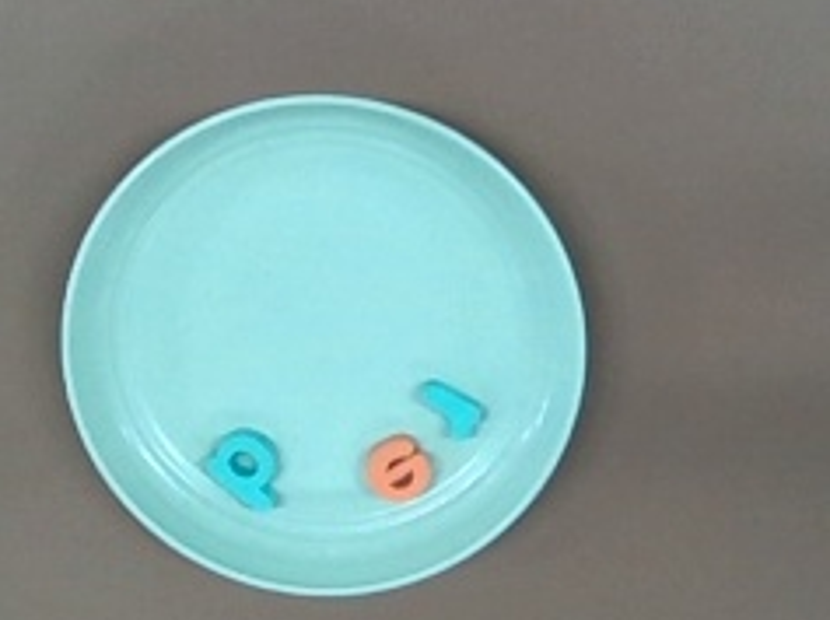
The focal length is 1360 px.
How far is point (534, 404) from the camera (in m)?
0.527
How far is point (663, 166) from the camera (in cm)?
51.6
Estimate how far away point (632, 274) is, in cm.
52.6
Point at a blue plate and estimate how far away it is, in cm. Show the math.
Pixel: (323, 313)
Opposite edges: (64, 345), (583, 345)
Apparent size = 583 - 64 = 519 px
Actual size ≈ 19.7 cm
Distance from the camera = focal length · actual size / apparent size = 1360 · 19.7 / 519 = 51.6 cm
